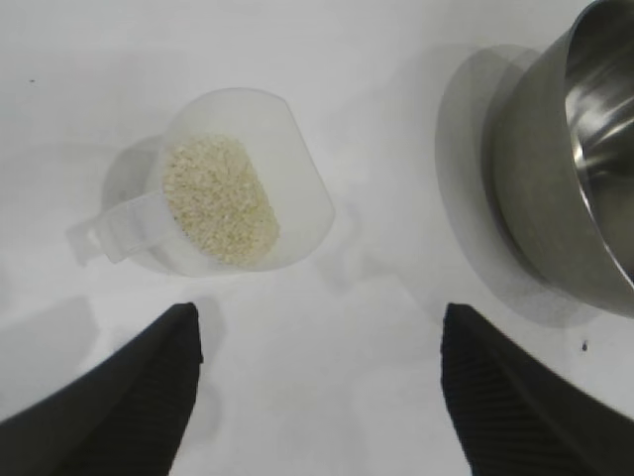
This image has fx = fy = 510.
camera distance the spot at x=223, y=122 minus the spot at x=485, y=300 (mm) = -129
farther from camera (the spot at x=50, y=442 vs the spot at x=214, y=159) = spot at x=214, y=159
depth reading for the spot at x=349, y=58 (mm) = 326
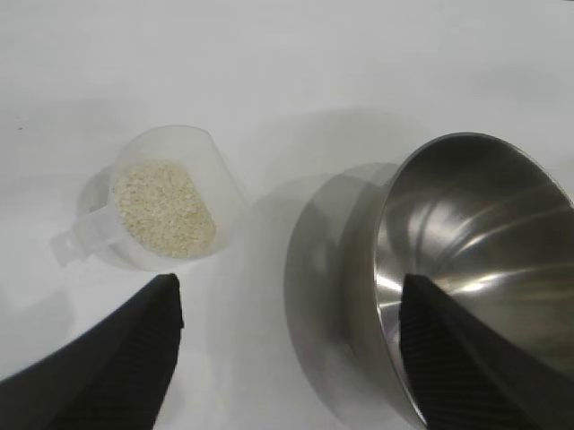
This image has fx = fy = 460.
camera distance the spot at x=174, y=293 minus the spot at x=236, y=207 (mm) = -171
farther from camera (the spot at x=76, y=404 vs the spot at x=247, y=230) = spot at x=247, y=230
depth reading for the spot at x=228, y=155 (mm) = 333
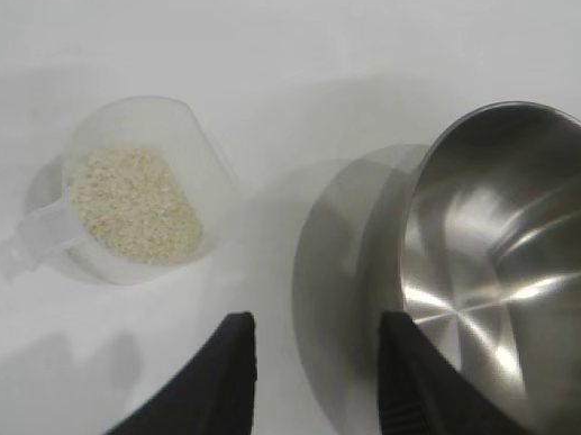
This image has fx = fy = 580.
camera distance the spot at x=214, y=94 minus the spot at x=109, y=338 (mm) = 59
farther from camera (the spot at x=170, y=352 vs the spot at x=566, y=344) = spot at x=566, y=344
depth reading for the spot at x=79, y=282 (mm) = 282
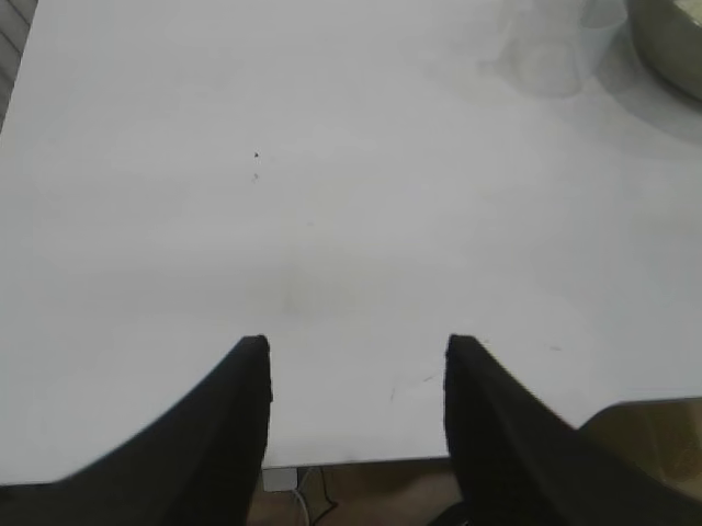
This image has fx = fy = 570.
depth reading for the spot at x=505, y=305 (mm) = 366
